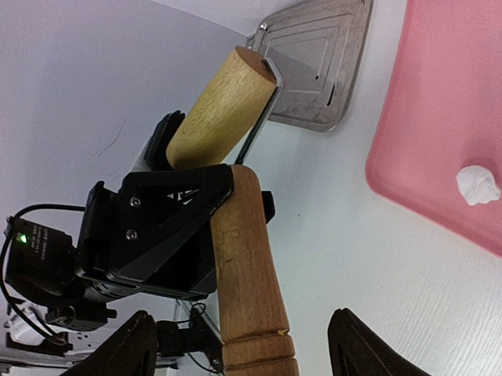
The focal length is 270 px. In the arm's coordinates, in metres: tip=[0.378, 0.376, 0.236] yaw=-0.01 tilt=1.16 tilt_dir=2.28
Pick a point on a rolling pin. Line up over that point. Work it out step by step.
Rolling pin: at (259, 348)
Spot straight below the gripper: (251, 323)
Offset right in the picture ≈ 0.004 m
Offset up in the picture ≈ -0.010 m
Picture right, in the arm's axes = (cos(yaw), sin(yaw)) = (cos(-0.01), sin(-0.01)) = (1.000, -0.010)
Picture up, in the arm's axes = (-sin(yaw), cos(yaw)) = (0.010, 1.000)
Move = offset right × picture right + offset up × picture up = 0.004 × (1.000, -0.010) + (-0.010) × (0.010, 1.000) = (0.004, -0.010) m
Goal = tip + move = (0.378, 0.376) + (0.004, -0.010) = (0.382, 0.366) m
Length of the move = √(0.004² + (-0.010)²) = 0.011 m
Lined up before the move (within 0.02 m)? 0.011 < 0.02, so yes
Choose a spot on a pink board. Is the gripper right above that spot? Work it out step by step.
Pink board: at (440, 127)
Spot straight below the gripper: (251, 323)
Offset right in the picture ≈ 0.030 m
Offset up in the picture ≈ 0.153 m
Picture right, in the arm's axes = (cos(yaw), sin(yaw)) = (cos(-0.01), sin(-0.01)) = (1.000, -0.010)
Picture up, in the arm's axes = (-sin(yaw), cos(yaw)) = (0.010, 1.000)
Move = offset right × picture right + offset up × picture up = 0.030 × (1.000, -0.010) + 0.153 × (0.010, 1.000) = (0.032, 0.153) m
Goal = tip + move = (0.378, 0.376) + (0.032, 0.153) = (0.410, 0.529) m
Length of the move = √(0.032² + 0.153²) = 0.156 m
Lined up (within 0.02 m)? 0.156 ≥ 0.02, so no
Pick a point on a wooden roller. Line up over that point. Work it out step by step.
Wooden roller: at (229, 107)
Spot straight below the gripper: (251, 323)
Offset right in the picture ≈ -0.029 m
Offset up in the picture ≈ 0.112 m
Picture right, in the arm's axes = (cos(yaw), sin(yaw)) = (cos(-0.01), sin(-0.01)) = (1.000, -0.010)
Picture up, in the arm's axes = (-sin(yaw), cos(yaw)) = (0.010, 1.000)
Move = offset right × picture right + offset up × picture up = -0.029 × (1.000, -0.010) + 0.112 × (0.010, 1.000) = (-0.028, 0.112) m
Goal = tip + move = (0.378, 0.376) + (-0.028, 0.112) = (0.350, 0.488) m
Length of the move = √((-0.028)² + 0.112²) = 0.115 m
Lined up before the move (within 0.02 m)? 0.115 ≥ 0.02, so no
